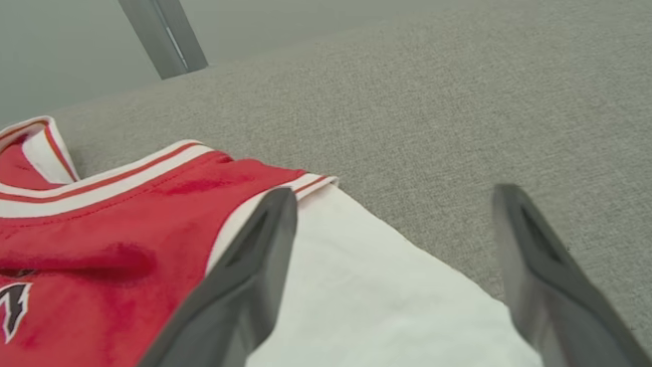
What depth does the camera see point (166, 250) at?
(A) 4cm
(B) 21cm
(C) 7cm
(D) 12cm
(B) 21cm
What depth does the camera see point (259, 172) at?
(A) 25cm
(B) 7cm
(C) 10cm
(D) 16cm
(A) 25cm
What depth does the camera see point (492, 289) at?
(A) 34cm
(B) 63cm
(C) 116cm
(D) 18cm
(D) 18cm
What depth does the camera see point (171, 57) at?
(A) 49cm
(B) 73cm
(B) 73cm
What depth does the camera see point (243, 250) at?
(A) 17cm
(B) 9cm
(B) 9cm
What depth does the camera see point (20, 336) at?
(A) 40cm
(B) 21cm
(B) 21cm
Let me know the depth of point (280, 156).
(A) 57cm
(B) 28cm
(B) 28cm
